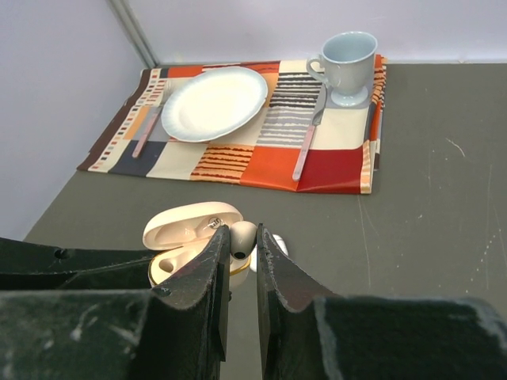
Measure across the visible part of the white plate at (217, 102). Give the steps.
Physical size ≈ 20.7 cm
Edges: (164, 128), (263, 79)
Size in the image = √((263 − 164)² + (128 − 79)²) = 110 px
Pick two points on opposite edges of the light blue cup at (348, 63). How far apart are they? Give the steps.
Physical size ≈ 9.5 cm
Edges: (326, 41), (367, 82)
Size in the image = √((367 − 326)² + (82 − 41)²) = 58 px
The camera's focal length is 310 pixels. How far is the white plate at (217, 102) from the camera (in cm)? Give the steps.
Distance from the camera = focal length × physical size / size in the image = 310 × 20.7 / 110 = 58.3 cm
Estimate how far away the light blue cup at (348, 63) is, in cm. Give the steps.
Distance from the camera = focal length × physical size / size in the image = 310 × 9.5 / 58 = 50.8 cm
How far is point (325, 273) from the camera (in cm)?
38.9
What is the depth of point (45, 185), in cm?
60.7
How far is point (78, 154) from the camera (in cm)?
66.5
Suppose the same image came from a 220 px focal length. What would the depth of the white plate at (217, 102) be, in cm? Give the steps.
Distance from the camera = focal length × physical size / size in the image = 220 × 20.7 / 110 = 41.4 cm
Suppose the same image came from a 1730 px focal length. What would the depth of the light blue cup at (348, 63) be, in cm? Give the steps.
Distance from the camera = focal length × physical size / size in the image = 1730 × 9.5 / 58 = 283.4 cm
